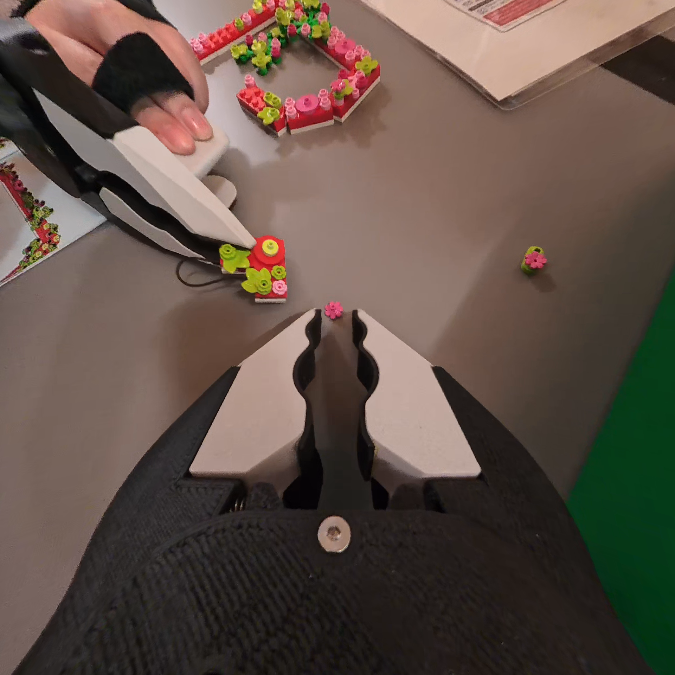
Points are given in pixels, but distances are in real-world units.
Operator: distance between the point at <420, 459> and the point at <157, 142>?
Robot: 16 centimetres.
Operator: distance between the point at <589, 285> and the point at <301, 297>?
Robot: 15 centimetres.
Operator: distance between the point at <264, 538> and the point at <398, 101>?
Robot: 26 centimetres.
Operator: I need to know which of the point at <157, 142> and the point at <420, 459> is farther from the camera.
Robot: The point at <157, 142>.
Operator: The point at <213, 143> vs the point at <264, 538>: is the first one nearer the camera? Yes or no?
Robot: No.
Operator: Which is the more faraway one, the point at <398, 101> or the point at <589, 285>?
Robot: The point at <398, 101>.
